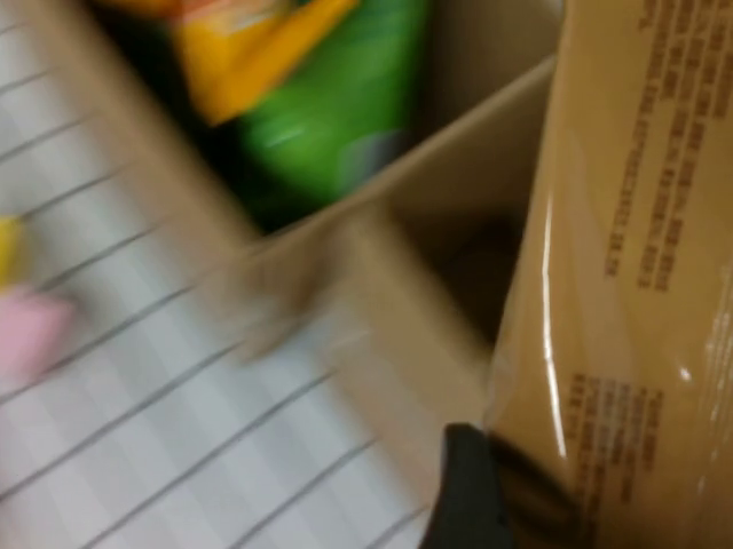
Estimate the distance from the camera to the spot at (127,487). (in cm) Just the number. 38.6
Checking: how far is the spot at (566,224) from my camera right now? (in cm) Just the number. 9.4
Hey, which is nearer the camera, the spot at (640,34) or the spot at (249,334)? spot at (640,34)
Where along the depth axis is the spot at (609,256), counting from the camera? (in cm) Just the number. 9.3
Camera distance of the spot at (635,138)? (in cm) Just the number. 9.1
